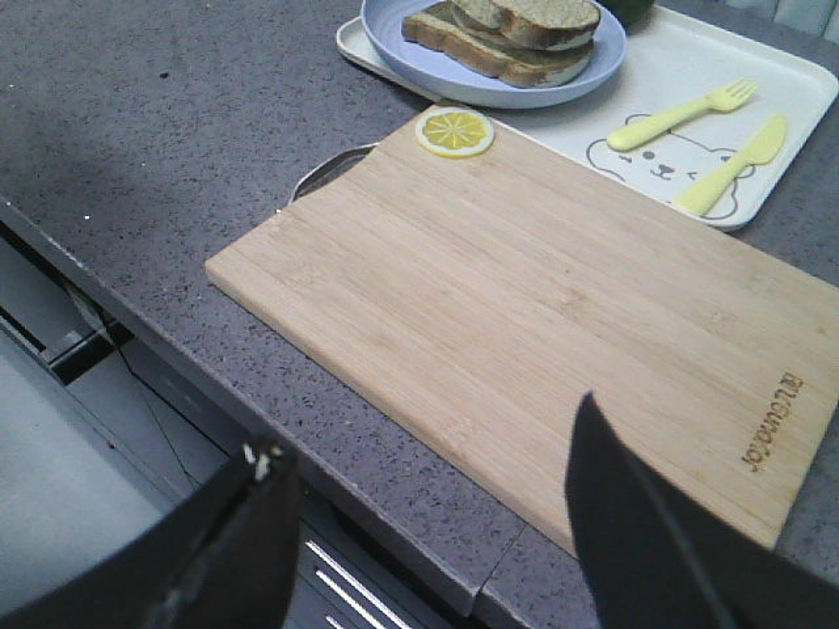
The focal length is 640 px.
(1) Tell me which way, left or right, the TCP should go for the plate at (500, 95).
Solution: My answer: right.
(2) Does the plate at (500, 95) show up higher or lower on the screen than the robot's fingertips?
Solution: The plate at (500, 95) is higher in the image.
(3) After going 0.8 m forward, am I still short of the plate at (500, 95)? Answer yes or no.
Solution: No
